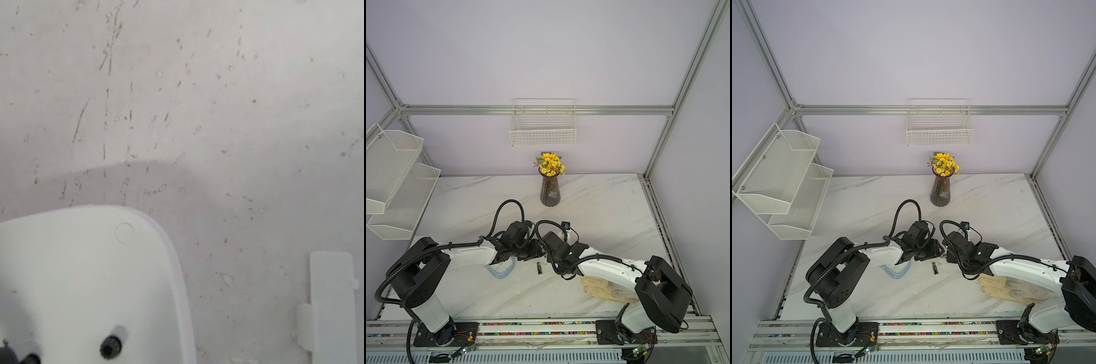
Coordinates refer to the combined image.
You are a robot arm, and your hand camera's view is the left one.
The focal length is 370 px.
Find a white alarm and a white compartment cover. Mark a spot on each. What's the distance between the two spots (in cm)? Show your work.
White alarm: at (71, 281), depth: about 13.2 cm
White compartment cover: at (333, 332), depth: about 15.1 cm
Offset across the image: about 10.7 cm
Depth offset = 15.1 - 13.2 = 1.9 cm
Total distance = sqrt(offset across the image^2 + depth offset^2) = sqrt(10.7^2 + 1.9^2) = 10.9 cm
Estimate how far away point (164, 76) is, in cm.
18.1
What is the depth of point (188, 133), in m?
0.175
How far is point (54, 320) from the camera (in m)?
0.131
